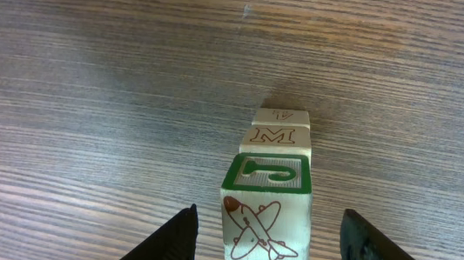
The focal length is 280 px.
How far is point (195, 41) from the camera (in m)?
0.17
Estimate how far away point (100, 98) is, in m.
0.18
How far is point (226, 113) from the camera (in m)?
0.18
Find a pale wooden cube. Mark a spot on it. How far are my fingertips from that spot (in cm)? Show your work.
Where the fingertips would meet: at (268, 222), depth ≈ 9.5 cm
Pale wooden cube: at (266, 188), depth ≈ 8.7 cm
Forward = object depth - fingertip depth = 8.7 - 9.5 = -0.8 cm
Right of the fingertips ≈ 0.0 cm
Down from the fingertips ≈ -1.4 cm
Straight-line distance = √(forward² + right² + down²) = √((-0.8)² + 0.0² + (-1.4)²) = 1.6 cm
